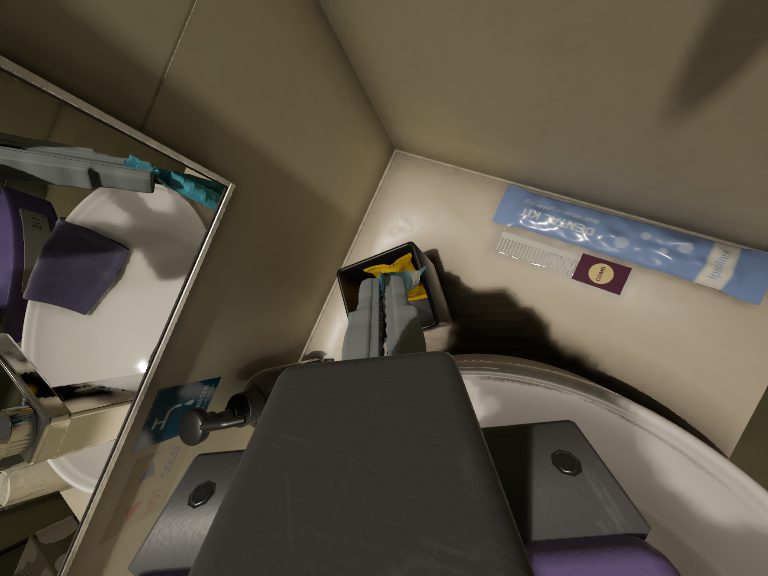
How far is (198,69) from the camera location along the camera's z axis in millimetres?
164

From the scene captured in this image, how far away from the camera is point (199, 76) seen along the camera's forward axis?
0.545 ft

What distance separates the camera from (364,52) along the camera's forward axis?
9.36 inches

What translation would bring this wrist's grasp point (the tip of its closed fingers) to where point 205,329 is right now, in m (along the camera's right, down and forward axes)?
(-0.152, 0.034, 0.075)

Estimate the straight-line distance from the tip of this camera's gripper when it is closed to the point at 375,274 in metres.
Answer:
0.133

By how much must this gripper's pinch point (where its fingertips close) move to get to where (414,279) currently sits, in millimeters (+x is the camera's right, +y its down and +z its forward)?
(22, -7, 32)

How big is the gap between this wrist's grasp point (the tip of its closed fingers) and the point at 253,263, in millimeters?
150

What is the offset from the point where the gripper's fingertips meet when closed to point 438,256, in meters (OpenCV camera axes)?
(0.067, -0.040, 0.184)

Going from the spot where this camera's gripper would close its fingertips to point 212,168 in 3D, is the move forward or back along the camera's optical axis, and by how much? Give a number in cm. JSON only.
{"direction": "forward", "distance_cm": 2.5}

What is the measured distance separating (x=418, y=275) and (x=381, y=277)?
2.43 inches

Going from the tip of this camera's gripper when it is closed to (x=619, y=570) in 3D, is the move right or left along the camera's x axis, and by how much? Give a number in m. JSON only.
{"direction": "right", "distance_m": 0.031}

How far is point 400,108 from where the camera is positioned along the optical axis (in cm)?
29.1

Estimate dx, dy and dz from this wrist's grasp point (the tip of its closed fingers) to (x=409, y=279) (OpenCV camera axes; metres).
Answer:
(0.017, -0.007, 0.020)

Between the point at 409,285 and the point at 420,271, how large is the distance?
0.105 ft

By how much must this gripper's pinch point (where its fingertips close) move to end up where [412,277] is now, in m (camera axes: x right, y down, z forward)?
(0.020, -0.008, 0.027)

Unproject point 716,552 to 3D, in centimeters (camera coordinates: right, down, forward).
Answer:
(26.7, 21.2, 22.9)

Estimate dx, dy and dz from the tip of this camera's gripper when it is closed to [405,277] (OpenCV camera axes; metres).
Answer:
(0.014, -0.008, 0.016)

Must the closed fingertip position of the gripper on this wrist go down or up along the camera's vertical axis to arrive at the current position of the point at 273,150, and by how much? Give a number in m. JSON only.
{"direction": "up", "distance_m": 0.111}

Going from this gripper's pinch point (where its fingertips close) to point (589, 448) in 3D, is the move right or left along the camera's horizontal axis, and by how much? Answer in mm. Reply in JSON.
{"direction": "right", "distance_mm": 38}
